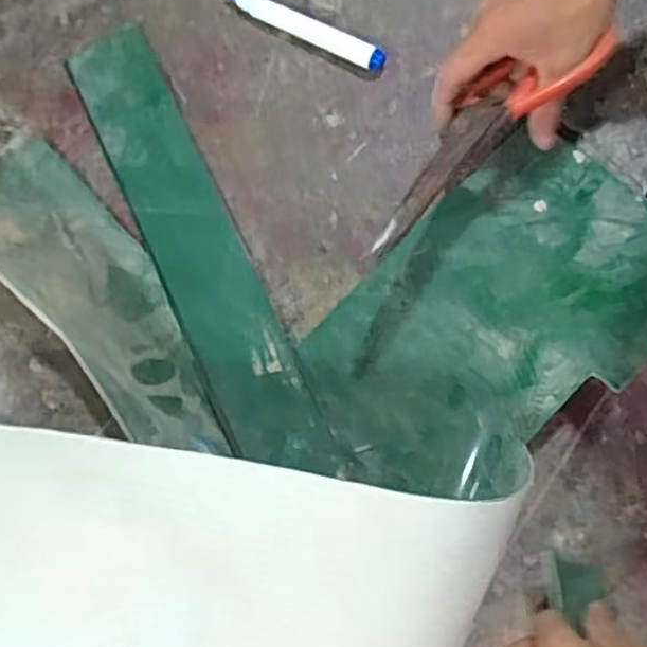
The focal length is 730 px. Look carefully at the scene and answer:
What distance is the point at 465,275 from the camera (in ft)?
1.65

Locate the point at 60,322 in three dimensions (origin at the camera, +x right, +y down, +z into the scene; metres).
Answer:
(-0.175, -0.002, 0.533)

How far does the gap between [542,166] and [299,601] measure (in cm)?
32.4

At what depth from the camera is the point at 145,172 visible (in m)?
0.56

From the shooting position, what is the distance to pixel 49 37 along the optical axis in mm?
593

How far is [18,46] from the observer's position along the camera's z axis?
59.6cm

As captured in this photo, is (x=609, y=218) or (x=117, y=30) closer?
(x=609, y=218)

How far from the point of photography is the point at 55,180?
1.869 ft

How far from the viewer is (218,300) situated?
21.05 inches

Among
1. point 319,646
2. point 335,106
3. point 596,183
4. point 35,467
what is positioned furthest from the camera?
point 335,106

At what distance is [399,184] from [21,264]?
27.5 centimetres

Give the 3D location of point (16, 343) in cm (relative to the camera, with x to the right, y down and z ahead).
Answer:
(-21.1, 1.3, 55.5)

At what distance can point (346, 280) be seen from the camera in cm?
52.5

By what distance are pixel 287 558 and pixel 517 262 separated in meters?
0.24

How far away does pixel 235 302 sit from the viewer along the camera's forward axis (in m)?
0.53

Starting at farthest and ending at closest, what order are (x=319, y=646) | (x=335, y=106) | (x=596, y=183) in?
(x=335, y=106) > (x=596, y=183) > (x=319, y=646)

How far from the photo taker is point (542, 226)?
0.48 m

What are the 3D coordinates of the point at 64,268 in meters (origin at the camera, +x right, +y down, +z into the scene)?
(-0.180, -0.040, 0.552)

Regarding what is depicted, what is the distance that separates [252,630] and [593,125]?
1.332 ft

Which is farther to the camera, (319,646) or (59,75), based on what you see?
(59,75)

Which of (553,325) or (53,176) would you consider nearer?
(553,325)

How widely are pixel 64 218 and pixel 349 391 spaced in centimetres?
24.5

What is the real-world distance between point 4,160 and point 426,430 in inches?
14.61
